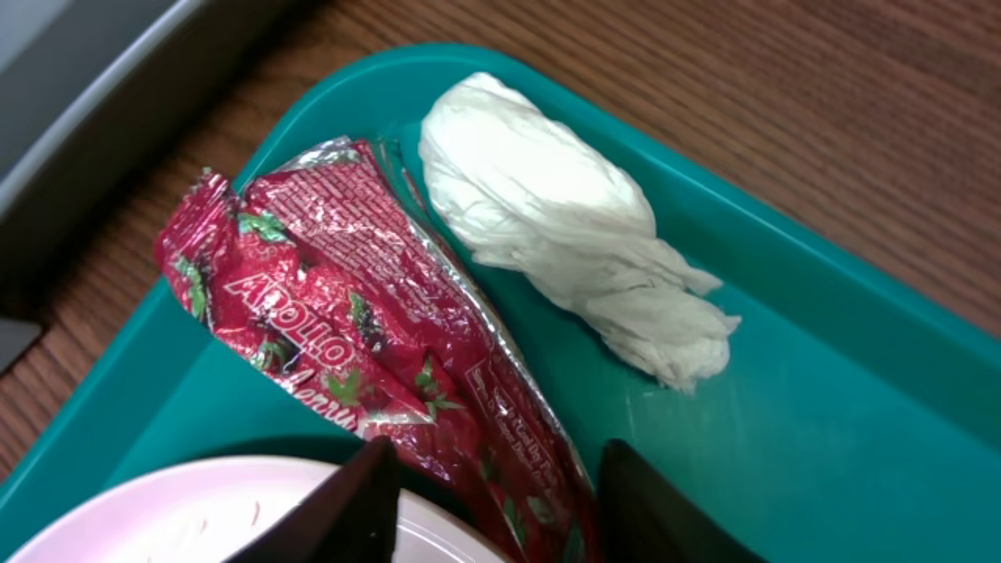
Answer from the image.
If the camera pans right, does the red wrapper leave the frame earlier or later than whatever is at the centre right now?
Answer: earlier
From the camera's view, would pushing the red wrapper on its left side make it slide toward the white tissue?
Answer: yes
